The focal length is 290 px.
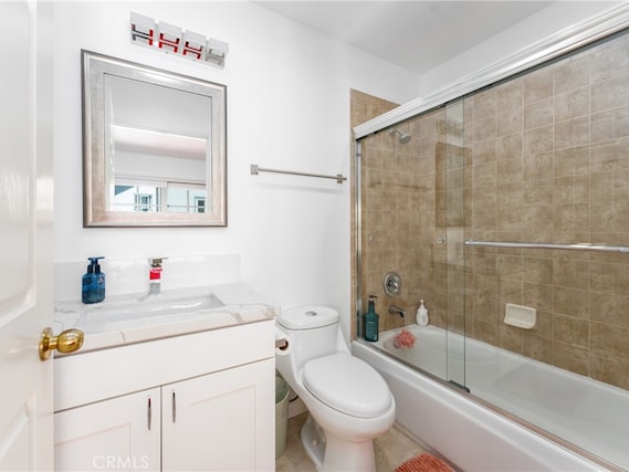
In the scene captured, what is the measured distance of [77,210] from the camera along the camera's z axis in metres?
1.25

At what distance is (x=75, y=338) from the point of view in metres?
0.58

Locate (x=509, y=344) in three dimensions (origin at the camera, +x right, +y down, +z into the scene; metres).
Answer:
(1.22, 0.68, 1.82)

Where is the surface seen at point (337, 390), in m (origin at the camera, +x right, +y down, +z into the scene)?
(0.10, 0.67, 1.27)

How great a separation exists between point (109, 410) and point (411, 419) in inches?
56.0

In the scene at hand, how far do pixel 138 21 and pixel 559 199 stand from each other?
90.0 inches

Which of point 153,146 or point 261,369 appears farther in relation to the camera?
point 153,146

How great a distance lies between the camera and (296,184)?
1784 millimetres

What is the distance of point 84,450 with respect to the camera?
2.75 ft

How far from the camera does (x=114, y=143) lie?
4.30 ft

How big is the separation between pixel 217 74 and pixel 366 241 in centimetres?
133

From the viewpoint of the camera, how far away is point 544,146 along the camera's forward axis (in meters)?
1.70

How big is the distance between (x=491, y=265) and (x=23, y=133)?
2.17 meters

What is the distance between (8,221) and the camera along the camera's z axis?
0.43 metres

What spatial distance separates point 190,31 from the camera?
143cm

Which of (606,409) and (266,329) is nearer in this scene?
(266,329)

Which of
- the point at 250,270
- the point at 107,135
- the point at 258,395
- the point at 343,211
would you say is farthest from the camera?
the point at 343,211

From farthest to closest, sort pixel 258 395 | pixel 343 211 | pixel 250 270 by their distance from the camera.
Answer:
pixel 343 211
pixel 250 270
pixel 258 395

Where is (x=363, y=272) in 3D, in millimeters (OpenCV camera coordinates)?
(339, 253, 2036)

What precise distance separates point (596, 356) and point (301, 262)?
1648 mm

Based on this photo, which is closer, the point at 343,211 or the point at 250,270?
the point at 250,270

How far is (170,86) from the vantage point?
1.42m

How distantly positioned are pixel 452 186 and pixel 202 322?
1.64 metres
